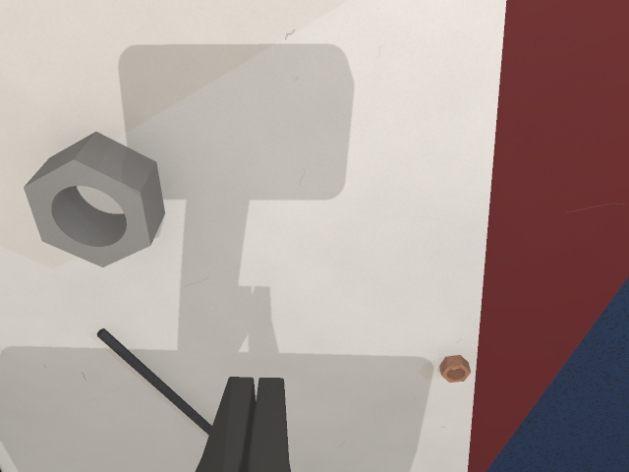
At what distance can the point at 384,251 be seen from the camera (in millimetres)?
179

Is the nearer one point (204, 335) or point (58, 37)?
point (58, 37)

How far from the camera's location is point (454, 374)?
21.1cm

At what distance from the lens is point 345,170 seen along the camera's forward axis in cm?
16.1

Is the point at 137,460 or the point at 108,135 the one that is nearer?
the point at 108,135

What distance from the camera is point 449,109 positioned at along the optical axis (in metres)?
0.15

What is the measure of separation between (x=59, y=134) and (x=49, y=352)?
0.327 ft

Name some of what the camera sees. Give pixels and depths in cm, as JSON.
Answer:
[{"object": "hex key", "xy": [153, 380], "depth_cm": 21.8}, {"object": "nut", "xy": [85, 221], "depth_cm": 16.6}]

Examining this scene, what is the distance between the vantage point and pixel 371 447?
246 mm

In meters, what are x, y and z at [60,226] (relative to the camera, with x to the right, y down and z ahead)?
(-0.073, -0.003, 0.157)

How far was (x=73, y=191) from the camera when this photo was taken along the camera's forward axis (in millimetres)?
166

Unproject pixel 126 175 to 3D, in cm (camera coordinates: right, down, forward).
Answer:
(-5.2, -1.7, 14.9)

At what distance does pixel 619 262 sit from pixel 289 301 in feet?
0.36

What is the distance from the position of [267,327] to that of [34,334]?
9.0 cm

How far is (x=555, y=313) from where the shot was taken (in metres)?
0.19

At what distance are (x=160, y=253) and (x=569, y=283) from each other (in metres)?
0.14

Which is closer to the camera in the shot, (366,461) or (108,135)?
(108,135)

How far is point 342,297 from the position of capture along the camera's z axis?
0.19m
